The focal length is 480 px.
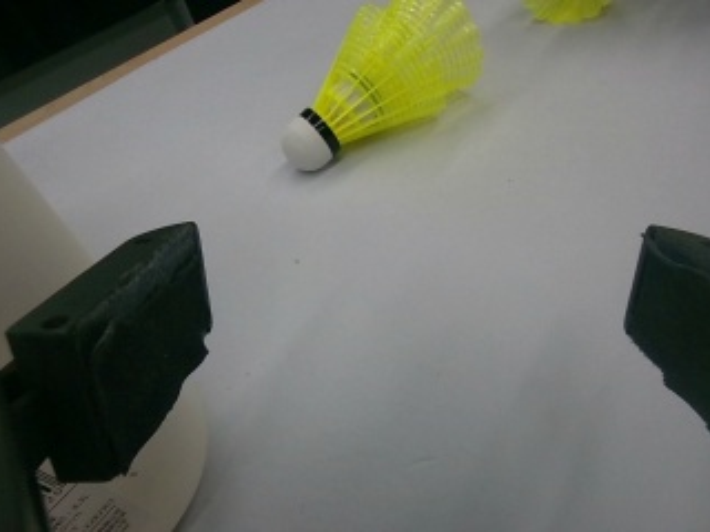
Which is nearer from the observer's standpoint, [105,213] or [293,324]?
[293,324]

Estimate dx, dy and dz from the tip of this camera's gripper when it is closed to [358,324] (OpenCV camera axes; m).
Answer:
(-0.010, 0.026, 0.068)

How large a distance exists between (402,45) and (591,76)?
112 mm

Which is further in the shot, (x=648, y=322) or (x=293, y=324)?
(x=293, y=324)

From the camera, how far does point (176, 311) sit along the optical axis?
85 millimetres

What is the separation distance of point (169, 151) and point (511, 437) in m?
0.259

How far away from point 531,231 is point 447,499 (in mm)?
108

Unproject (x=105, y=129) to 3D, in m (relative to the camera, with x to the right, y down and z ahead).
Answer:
(-0.173, -0.095, 0.345)

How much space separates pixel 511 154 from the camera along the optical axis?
0.742 ft

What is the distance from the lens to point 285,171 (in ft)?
0.847

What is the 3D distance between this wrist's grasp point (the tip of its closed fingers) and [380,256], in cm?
9.1

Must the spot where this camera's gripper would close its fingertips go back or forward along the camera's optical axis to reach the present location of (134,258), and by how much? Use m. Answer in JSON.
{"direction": "back", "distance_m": 0.025}

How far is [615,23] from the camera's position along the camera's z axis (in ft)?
0.991

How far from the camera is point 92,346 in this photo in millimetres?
66

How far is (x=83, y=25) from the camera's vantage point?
5.115 ft

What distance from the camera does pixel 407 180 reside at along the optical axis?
0.752ft

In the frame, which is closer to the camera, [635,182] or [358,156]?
[635,182]

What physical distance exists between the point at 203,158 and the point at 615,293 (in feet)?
0.756

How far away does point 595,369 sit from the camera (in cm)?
14.2

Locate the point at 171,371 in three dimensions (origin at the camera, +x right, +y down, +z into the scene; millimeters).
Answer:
(-31, 18, 84)

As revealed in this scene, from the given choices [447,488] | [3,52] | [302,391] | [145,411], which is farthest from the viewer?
[3,52]

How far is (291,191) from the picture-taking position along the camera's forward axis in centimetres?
24.4

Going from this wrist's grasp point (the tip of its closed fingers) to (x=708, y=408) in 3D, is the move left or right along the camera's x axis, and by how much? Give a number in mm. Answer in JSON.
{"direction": "right", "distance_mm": 44}

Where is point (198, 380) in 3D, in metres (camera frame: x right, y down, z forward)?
(-0.055, 0.040, 0.174)

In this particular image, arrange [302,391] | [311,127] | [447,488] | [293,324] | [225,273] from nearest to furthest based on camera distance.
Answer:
[447,488] < [302,391] < [293,324] < [225,273] < [311,127]

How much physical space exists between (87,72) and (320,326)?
176.0 cm
